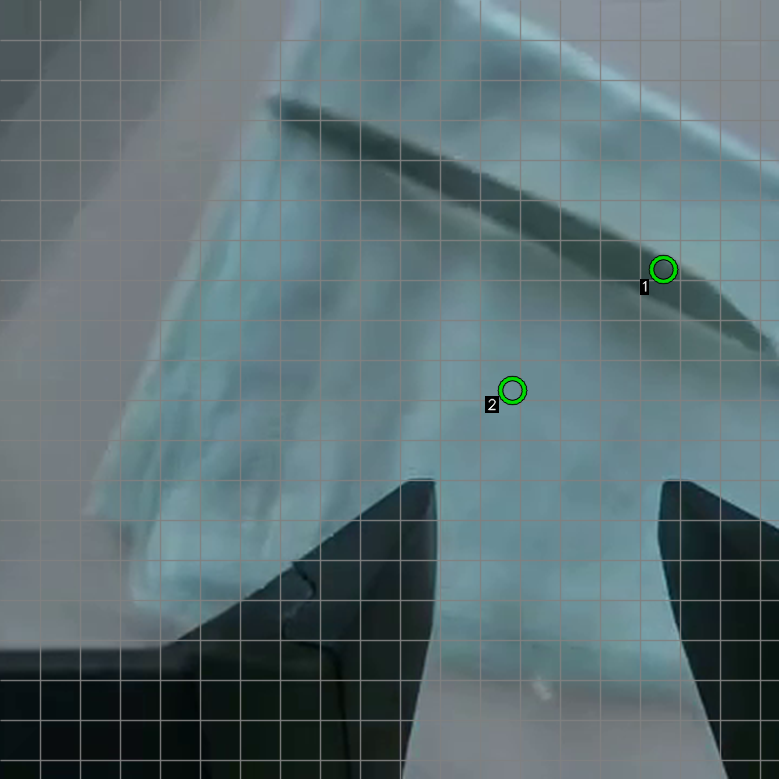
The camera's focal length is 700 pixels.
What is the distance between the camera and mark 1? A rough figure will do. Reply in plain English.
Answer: In camera coordinates, mark 1 has a depth of 0.15 m.
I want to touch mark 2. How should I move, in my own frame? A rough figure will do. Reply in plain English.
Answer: The three-part move needed to put the fingertips on mark 2 is 0.01 m to the left, 0.01 m up and 0.03 m forward.
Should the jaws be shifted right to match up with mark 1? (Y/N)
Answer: Y
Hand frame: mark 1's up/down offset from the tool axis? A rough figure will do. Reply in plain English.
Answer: The TCP, moving up or down in the tool frame to center on mark 1, needs to go 0.03 m up.
